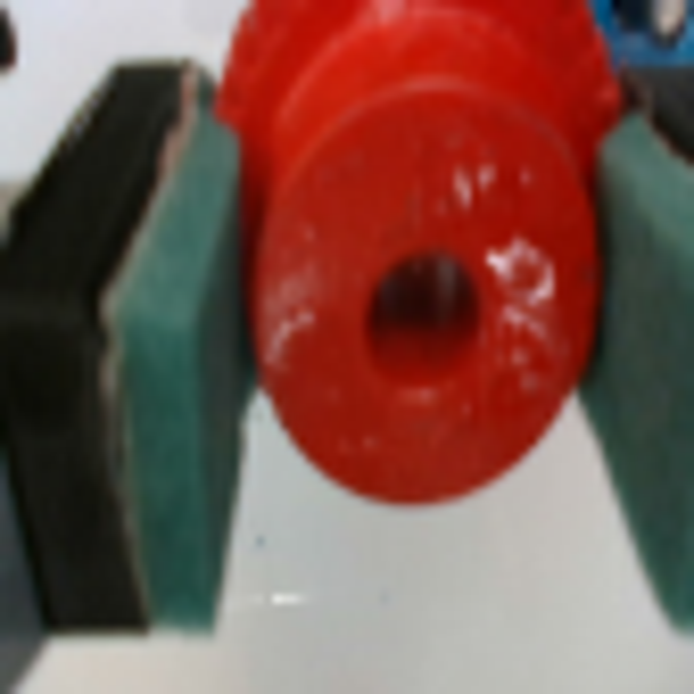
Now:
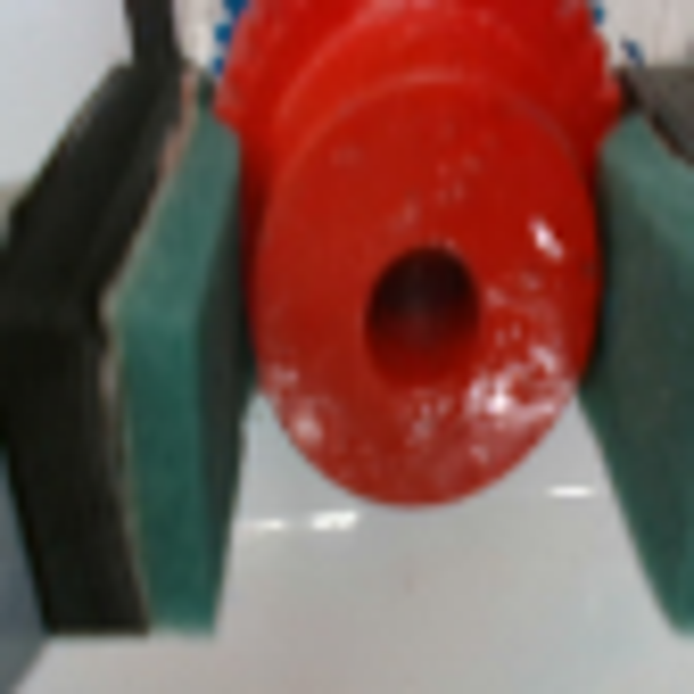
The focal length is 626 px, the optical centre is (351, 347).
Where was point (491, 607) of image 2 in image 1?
[528, 597]
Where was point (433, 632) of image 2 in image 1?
[477, 623]
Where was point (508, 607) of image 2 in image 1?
[542, 596]
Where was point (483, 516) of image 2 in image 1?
[522, 519]
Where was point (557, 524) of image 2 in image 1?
[586, 521]
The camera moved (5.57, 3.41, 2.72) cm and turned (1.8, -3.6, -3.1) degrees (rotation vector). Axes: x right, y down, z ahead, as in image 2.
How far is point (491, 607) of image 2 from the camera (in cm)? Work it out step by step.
Same point in image 1: (528, 597)
Lens distortion: too large to triangulate
Estimated depth ≈ 40.4 cm
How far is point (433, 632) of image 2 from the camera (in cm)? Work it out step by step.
Same point in image 1: (477, 623)
Lens distortion: too large to triangulate
Estimated depth ≈ 41.0 cm
